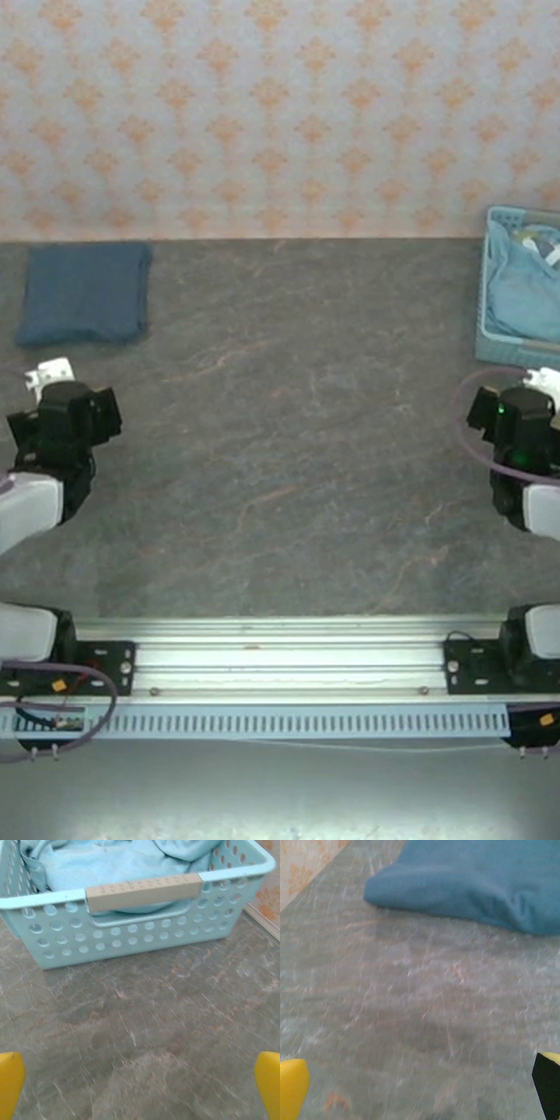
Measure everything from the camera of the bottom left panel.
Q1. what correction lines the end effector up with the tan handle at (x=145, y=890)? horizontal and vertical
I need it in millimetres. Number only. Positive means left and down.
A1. (-4, -56)

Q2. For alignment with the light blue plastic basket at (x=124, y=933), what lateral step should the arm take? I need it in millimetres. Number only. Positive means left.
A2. 12

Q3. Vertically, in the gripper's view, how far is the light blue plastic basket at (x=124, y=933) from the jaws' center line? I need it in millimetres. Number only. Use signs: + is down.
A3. -19

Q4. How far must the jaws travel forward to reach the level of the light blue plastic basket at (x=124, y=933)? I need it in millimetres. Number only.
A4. 123

